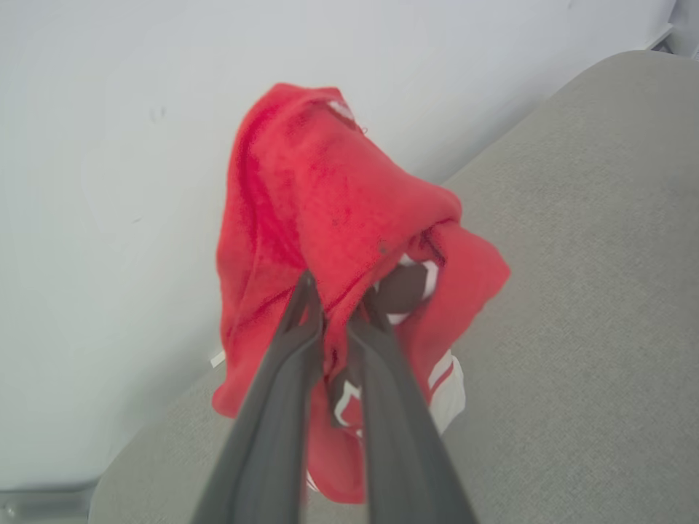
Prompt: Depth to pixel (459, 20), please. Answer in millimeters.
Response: About 524 mm from the camera.

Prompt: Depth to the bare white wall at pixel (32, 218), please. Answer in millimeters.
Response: About 372 mm from the camera.

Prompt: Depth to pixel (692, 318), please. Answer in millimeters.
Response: About 349 mm from the camera.

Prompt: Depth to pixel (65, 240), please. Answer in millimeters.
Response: About 406 mm from the camera.

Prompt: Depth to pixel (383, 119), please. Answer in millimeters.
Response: About 563 mm from the camera.

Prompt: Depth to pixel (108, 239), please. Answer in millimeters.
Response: About 435 mm from the camera.

